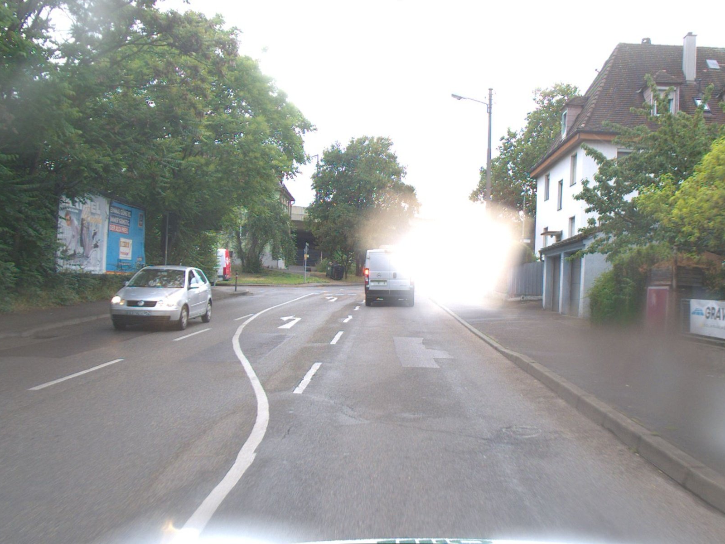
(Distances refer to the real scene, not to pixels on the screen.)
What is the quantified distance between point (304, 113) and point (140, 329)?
20.2 metres

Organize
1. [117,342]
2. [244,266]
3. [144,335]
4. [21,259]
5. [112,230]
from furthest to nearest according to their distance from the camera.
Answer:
1. [244,266]
2. [112,230]
3. [21,259]
4. [144,335]
5. [117,342]

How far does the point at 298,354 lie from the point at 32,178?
10.9 metres

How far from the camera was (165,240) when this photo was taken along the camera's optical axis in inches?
1272

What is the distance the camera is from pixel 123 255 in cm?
2721

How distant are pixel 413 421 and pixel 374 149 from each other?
69.0 meters

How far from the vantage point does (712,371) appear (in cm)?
1029

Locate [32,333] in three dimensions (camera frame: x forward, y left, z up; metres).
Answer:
(15.90, 6.99, -1.25)

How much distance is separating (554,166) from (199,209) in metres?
18.8

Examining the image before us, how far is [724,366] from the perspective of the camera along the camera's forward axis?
35.8 feet

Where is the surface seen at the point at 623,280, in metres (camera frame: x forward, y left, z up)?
(16.89, -6.11, -0.18)

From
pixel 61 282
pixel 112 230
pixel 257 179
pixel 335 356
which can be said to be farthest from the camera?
pixel 257 179

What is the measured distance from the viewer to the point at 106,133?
20.2 m

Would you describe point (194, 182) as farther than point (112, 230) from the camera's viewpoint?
Yes

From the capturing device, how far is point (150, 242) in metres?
31.0

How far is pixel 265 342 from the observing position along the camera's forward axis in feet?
48.8

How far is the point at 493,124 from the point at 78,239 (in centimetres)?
2095

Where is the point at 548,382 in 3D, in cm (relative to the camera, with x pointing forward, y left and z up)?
(982, -252, -143)

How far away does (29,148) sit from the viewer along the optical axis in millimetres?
18583

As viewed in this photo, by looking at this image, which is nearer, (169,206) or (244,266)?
(169,206)

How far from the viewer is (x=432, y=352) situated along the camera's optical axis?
45.0ft

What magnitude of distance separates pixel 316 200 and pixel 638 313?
205 feet

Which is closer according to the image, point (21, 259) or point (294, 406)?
point (294, 406)
